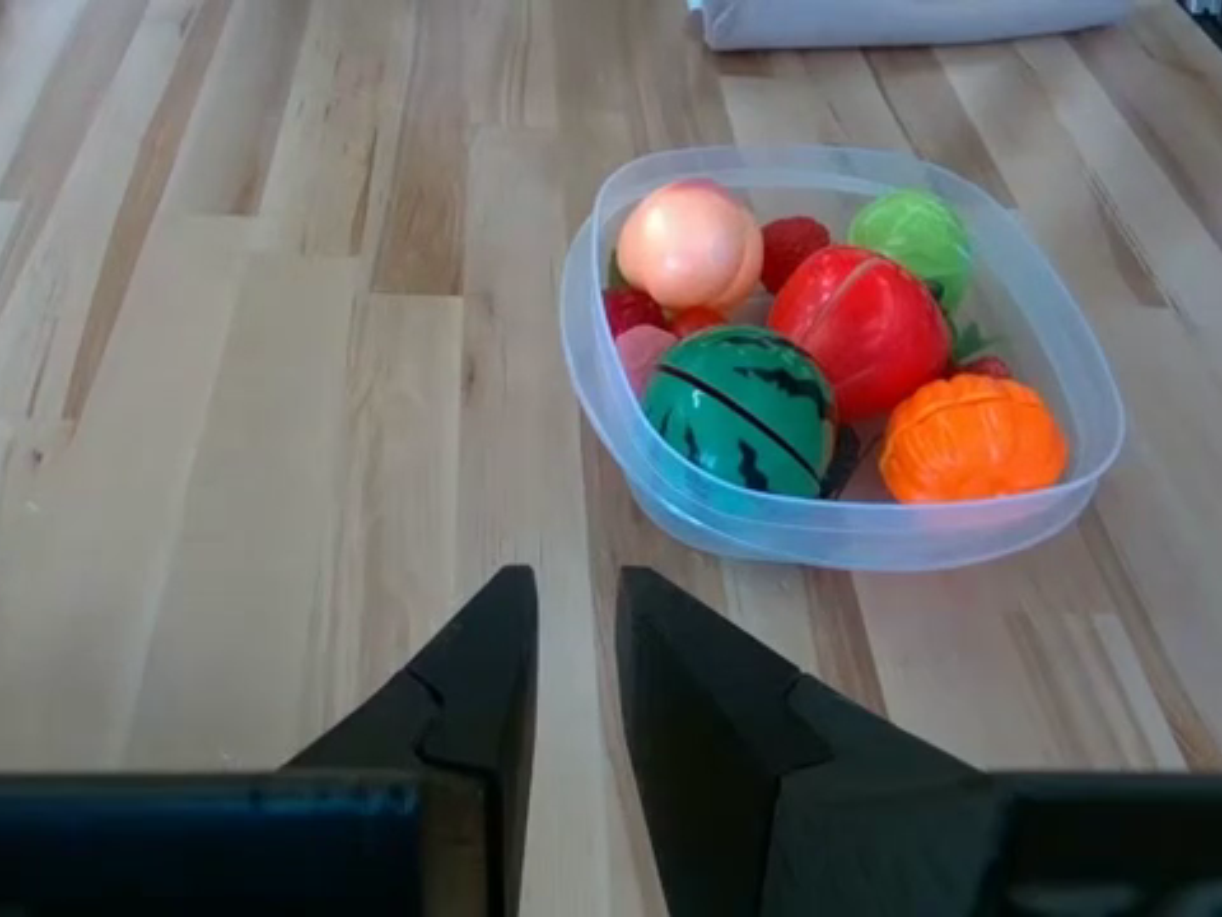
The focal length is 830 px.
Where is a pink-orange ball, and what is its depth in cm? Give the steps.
Location: (693, 240)
Endpoints: (619, 247), (759, 247)
Size in the image = 759 - 619 = 140 px
Actual size ~ 5.0 cm
Distance from the camera = focal length * actual size / size in the image = 830 * 5.0 / 140 = 29.6 cm
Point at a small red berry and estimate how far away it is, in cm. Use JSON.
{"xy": [795, 238], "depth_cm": 31.5}
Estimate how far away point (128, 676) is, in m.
0.240
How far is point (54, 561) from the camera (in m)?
0.259
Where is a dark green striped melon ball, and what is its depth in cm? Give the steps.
Location: (739, 396)
Endpoints: (651, 382), (834, 428)
Size in the image = sqrt((834 - 651)**2 + (428 - 382)**2) = 189 px
Actual size ~ 5.7 cm
Distance from the camera = focal length * actual size / size in the image = 830 * 5.7 / 189 = 25.0 cm
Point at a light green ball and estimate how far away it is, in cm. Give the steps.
Location: (907, 227)
Endpoints: (871, 203), (968, 273)
Size in the image = sqrt((968 - 871)**2 + (273 - 203)**2) = 120 px
Actual size ~ 4.4 cm
Distance from the camera = focal length * actual size / size in the image = 830 * 4.4 / 120 = 30.4 cm
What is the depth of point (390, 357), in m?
0.314
